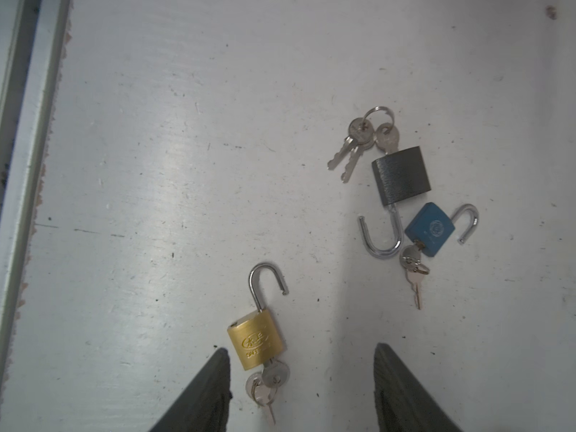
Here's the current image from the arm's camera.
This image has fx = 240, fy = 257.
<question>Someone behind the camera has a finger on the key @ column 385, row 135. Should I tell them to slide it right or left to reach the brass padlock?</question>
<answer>left</answer>
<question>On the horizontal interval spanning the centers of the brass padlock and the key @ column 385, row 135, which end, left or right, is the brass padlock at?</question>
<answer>left</answer>
